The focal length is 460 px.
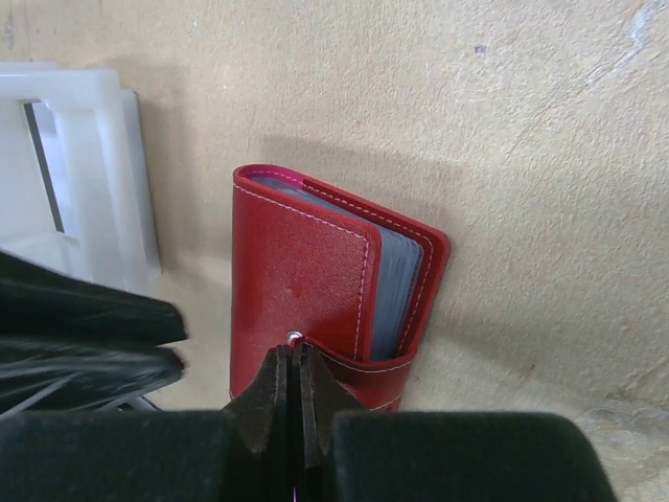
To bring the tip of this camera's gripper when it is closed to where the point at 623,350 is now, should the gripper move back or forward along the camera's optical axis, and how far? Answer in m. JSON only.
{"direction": "back", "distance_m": 0.022}

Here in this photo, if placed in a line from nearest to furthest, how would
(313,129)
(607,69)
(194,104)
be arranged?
(607,69) < (313,129) < (194,104)

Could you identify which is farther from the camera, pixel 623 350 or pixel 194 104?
pixel 194 104

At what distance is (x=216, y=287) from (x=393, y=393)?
0.364ft

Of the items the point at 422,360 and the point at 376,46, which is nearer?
the point at 376,46

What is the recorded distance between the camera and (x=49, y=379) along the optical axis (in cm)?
14.0

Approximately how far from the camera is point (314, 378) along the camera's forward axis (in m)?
0.106

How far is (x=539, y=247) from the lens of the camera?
0.417 ft

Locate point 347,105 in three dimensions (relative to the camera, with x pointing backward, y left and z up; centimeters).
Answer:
(-14.9, -0.4, 4.7)

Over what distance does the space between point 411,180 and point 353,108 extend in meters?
0.030

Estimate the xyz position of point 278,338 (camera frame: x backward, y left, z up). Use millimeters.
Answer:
(-163, 21, -32)

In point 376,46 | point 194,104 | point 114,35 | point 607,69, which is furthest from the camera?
point 114,35

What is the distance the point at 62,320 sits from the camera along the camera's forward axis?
15.3cm

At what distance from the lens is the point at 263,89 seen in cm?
16.8

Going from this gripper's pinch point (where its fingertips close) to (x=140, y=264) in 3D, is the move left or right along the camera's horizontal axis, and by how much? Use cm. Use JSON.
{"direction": "left", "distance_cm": 8.1}

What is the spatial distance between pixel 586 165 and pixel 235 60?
12.6 centimetres

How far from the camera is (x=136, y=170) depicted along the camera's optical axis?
0.221 m

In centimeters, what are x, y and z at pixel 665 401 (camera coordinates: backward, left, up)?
(-12.1, -8.4, -3.8)

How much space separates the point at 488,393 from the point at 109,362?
12.5 centimetres

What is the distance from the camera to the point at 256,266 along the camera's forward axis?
0.157m

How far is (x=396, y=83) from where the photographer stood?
0.449ft

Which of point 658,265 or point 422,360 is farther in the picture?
point 422,360

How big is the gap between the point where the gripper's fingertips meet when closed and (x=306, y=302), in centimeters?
2.1

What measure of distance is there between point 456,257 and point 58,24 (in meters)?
0.251

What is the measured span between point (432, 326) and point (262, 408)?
84 mm

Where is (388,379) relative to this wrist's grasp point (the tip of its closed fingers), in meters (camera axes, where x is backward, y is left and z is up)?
(-0.001, -0.030, -0.003)

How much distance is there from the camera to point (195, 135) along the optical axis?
199mm
